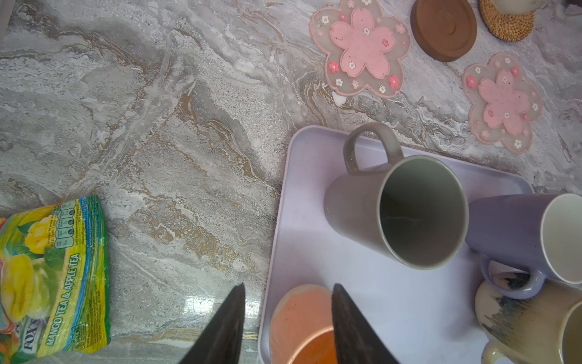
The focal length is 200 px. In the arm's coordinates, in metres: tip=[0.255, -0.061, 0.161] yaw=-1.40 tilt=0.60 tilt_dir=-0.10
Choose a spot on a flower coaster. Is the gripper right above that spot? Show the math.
Flower coaster: at (362, 38)
Where the gripper would land: (263, 239)
Offset right in the picture ≈ 0.139 m
Offset up in the picture ≈ 0.257 m
Picture right, in the arm's axes = (cos(yaw), sin(yaw)) = (cos(-1.40), sin(-1.40)) = (0.170, -0.985)
Picture up, in the arm's axes = (-sin(yaw), cos(yaw)) = (0.985, 0.170)
Move = offset right × picture right + offset up × picture up = 0.139 × (0.170, -0.985) + 0.257 × (0.985, 0.170) = (0.277, -0.093) m
Target = tip + move = (0.255, -0.061) + (0.277, -0.093) = (0.532, -0.154) m
Length of the move = √(0.277² + (-0.093)²) = 0.292 m
Lined up (within 0.02 m)? 0.292 ≥ 0.02, so no
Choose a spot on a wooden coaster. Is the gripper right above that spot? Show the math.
Wooden coaster: at (443, 21)
Where the gripper would land: (263, 239)
Offset right in the picture ≈ 0.269 m
Offset up in the picture ≈ 0.295 m
Picture right, in the arm's axes = (cos(yaw), sin(yaw)) = (cos(-1.40), sin(-1.40)) = (0.170, -0.985)
Picture up, in the arm's axes = (-sin(yaw), cos(yaw)) = (0.985, 0.170)
Move = offset right × picture right + offset up × picture up = 0.269 × (0.170, -0.985) + 0.295 × (0.985, 0.170) = (0.336, -0.215) m
Target = tip + move = (0.255, -0.061) + (0.336, -0.215) = (0.591, -0.276) m
Length of the move = √(0.336² + (-0.215)²) = 0.399 m
Lined up (within 0.02 m)? 0.399 ≥ 0.02, so no
